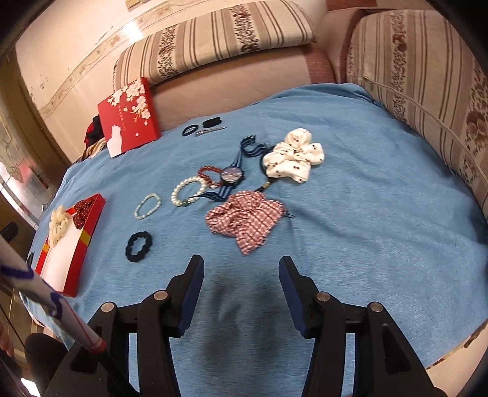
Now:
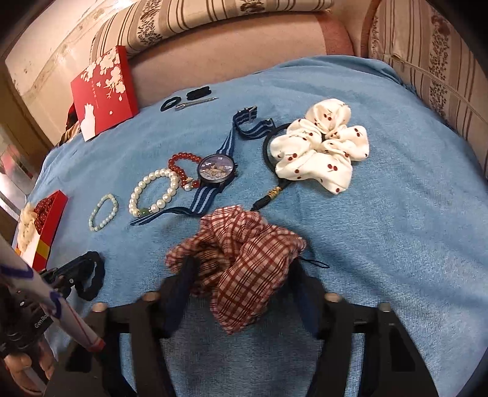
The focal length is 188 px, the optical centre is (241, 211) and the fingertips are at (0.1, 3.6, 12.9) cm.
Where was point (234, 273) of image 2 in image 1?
[250, 221]
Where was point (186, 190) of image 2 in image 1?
[212, 188]
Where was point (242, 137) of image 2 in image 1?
[247, 155]
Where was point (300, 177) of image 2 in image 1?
[279, 175]
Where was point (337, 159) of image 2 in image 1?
[300, 164]
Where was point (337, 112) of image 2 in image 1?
[301, 136]
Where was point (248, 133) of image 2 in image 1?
[250, 152]
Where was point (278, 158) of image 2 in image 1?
[267, 166]
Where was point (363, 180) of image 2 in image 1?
[320, 175]
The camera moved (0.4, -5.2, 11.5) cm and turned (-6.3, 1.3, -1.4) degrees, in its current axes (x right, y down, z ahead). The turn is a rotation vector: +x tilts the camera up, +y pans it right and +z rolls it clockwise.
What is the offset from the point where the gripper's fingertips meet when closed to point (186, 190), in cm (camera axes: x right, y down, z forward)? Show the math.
In image 1: (212, 188)
Lens distortion: small
Corrected for the turn = (212, 188) rotated by (6.3, -1.3, 1.4) degrees = (208, 166)
Disparity in y = 166 − 190 = -24 px
Pixels from centre = 166 − 211 = -45 px
Depth = (focal length × move down − pixels from centre × move ahead) / disparity = (188 × (-5.2) − (-45) × 11.5) / (-24) = (-977.6 − (-517.5)) / (-24) = -460.1 / (-24) = 19.2 cm
Right of the camera ≈ -5.8 cm
Down from the camera ≈ -2.2 cm
From the fingertips = (right, down, depth) − fingertips = (-5.8, -2.2, 19.2) − (0.1, 3.6, 12.9) = (-5.9, -5.8, 6.3) cm
Between the fingers? no
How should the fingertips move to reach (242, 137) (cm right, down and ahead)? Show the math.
In image 1: (247, 155)
Lens distortion: small
Corrected for the turn = (247, 155) rotated by (6.3, -1.3, 1.4) degrees = (245, 132)
Disparity in y = 132 − 137 = -5 px, too small to triangulate
Depth by eye ≈ 21.7 cm
Right of the camera ≈ 0.2 cm
Down from the camera ≈ -9.0 cm
From the fingertips = (right, down, depth) − fingertips = (0.2, -9.0, 21.7) − (0.1, 3.6, 12.9) = (0.1, -12.6, 8.8) cm
Between the fingers? no
